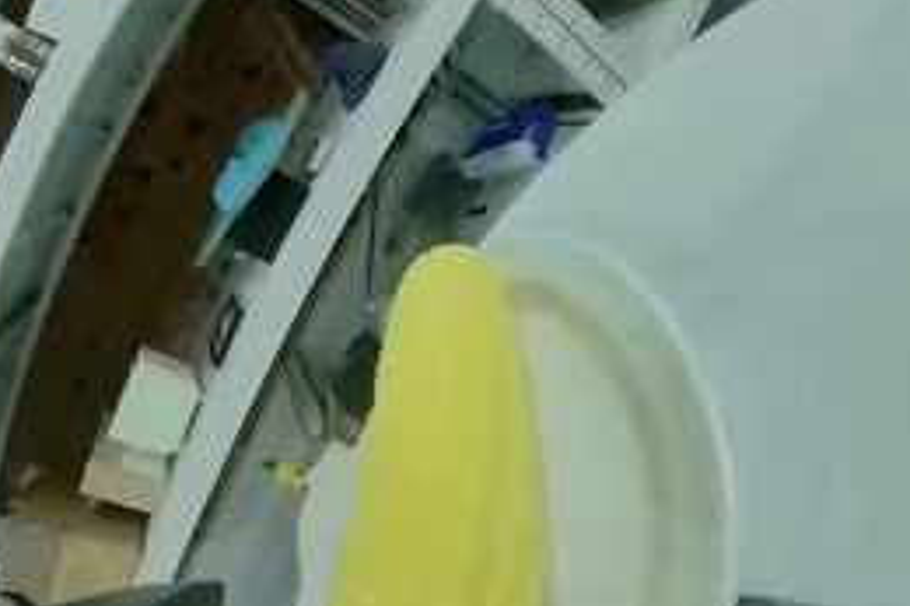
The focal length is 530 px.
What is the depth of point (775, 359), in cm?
10.8
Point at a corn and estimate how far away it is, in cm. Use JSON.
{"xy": [463, 534], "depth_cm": 10.9}
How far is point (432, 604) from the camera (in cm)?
10.0
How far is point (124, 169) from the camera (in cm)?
111.6
